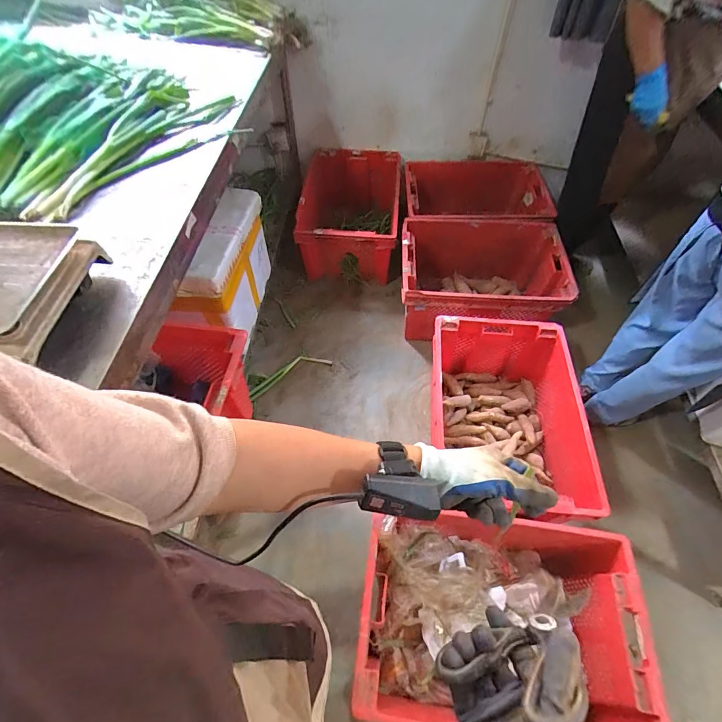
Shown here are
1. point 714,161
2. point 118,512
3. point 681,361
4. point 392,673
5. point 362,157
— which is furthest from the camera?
point 362,157

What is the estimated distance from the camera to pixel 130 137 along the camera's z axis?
41.03 inches

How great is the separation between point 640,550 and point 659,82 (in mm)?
1394

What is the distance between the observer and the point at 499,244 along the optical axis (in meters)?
1.79

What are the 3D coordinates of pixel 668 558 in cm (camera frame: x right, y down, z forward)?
(96.5, 61.9, 123.4)

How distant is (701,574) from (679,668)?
0.899 feet

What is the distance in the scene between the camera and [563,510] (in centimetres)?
103.1

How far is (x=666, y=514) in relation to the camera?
4.190ft

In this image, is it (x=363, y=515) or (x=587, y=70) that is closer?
(x=363, y=515)

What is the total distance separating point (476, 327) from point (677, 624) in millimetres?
1062

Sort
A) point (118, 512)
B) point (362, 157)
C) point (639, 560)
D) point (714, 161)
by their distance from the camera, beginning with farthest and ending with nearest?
1. point (362, 157)
2. point (714, 161)
3. point (639, 560)
4. point (118, 512)

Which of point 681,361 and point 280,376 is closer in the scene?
point 681,361

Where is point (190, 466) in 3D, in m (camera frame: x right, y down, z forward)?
(-0.132, 0.081, 0.303)

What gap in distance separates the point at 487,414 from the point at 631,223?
1.09 metres

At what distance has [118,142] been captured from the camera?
102.6 centimetres

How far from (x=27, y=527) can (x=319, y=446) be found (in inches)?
9.19

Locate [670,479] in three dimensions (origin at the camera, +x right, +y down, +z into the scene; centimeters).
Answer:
(103.1, 39.6, 130.8)

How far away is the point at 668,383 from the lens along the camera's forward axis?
1.18 m

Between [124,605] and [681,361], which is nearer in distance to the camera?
[124,605]

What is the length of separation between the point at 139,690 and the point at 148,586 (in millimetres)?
46

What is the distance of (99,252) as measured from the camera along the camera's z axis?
740 mm

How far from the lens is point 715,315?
1010 millimetres

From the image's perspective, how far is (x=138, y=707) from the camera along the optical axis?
17.9 centimetres
